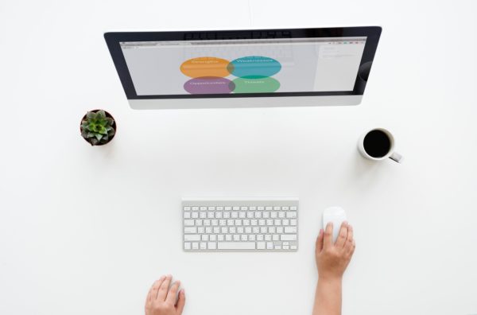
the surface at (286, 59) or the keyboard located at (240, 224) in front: The surface at (286, 59)
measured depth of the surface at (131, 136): 1.17 meters
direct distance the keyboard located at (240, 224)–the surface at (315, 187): 0.22 meters
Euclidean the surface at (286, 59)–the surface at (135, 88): 0.35 meters
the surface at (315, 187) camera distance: 1.16 meters
